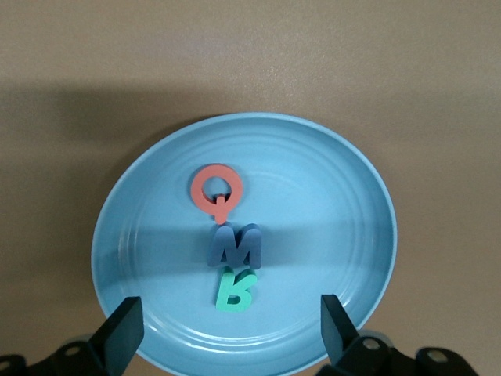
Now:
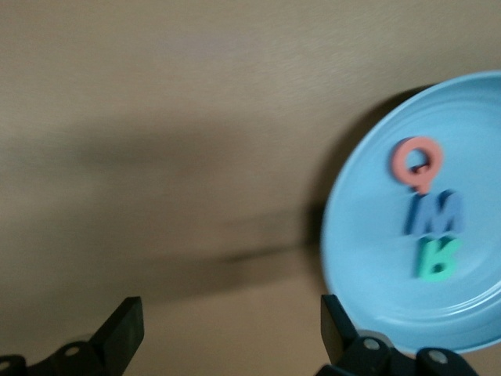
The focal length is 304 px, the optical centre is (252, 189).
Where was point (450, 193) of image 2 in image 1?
[252, 227]
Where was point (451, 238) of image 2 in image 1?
[248, 273]
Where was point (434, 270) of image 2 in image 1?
[229, 301]
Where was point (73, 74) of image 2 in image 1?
out of view
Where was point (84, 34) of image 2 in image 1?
out of view
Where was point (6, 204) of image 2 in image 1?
out of view
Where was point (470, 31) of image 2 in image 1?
[290, 72]
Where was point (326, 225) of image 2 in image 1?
[96, 237]
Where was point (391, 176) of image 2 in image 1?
[191, 201]
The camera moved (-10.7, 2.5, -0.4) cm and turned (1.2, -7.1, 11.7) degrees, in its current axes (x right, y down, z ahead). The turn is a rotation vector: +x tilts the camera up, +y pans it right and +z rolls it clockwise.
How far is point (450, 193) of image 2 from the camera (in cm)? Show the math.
Same point in image 1: (252, 227)
Lens distortion: small
Corrected for the turn = (252, 227) rotated by (-1.2, 7.1, -11.7) degrees = (298, 229)
Parallax in x = 298 - 450 = -152 px
Pixels from centre = 298 - 252 = 46 px
Depth = (focal length · move right - pixels from centre · move ahead) / parallax = (304 · (-10.7) - 46 · (-0.4)) / (-152) = (-3252.8 - (-18.4)) / (-152) = -3234.4 / (-152) = 21.3 cm
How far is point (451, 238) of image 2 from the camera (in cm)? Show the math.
Same point in image 1: (248, 273)
Lens distortion: small
Corrected for the turn = (248, 273) rotated by (-1.2, 7.1, -11.7) degrees = (304, 276)
Parallax in x = 304 - 451 = -147 px
Pixels from centre = 304 - 252 = 52 px
Depth = (focal length · move right - pixels from centre · move ahead) / parallax = (304 · (-10.7) - 52 · (-0.4)) / (-147) = (-3252.8 - (-20.8)) / (-147) = -3232 / (-147) = 22.0 cm
